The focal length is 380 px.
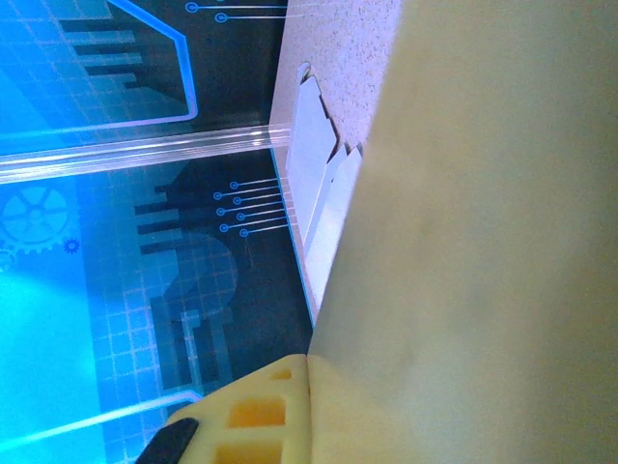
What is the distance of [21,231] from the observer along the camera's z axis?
725 mm

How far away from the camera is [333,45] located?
14.83 inches

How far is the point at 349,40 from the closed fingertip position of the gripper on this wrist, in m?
0.326

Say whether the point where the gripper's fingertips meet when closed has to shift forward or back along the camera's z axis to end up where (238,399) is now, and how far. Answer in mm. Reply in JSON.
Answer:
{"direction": "back", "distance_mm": 22}

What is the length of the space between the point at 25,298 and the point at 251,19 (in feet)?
2.090

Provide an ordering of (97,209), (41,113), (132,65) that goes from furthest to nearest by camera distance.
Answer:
(97,209) > (41,113) > (132,65)

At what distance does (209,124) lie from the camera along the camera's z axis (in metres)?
0.791

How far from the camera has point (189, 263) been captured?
76.8 cm

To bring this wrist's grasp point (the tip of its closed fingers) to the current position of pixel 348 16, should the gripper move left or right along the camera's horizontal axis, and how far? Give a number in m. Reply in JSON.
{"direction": "right", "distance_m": 0.032}

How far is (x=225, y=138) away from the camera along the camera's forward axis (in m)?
0.828

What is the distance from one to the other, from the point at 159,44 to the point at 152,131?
241mm

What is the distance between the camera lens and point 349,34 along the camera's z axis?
1.106 ft

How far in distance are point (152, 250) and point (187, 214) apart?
0.339ft

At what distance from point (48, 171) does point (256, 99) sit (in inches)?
17.37

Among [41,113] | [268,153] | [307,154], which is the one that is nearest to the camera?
[307,154]

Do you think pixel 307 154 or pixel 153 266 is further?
pixel 153 266

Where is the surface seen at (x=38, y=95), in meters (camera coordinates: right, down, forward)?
(-0.440, -0.227, 0.604)

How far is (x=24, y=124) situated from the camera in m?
0.659

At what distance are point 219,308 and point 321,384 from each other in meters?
0.718

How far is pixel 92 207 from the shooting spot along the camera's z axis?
761 mm

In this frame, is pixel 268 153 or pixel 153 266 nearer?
pixel 153 266

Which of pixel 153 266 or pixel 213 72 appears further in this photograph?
pixel 153 266

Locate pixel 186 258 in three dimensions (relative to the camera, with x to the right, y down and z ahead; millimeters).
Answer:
(-252, 46, 769)

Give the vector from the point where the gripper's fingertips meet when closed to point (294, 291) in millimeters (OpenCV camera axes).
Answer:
(-34, 82, 701)

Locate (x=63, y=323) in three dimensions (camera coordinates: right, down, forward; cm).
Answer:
(-46.0, 16.3, 69.7)

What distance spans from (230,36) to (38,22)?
0.814 feet

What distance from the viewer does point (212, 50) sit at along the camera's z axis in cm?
59.5
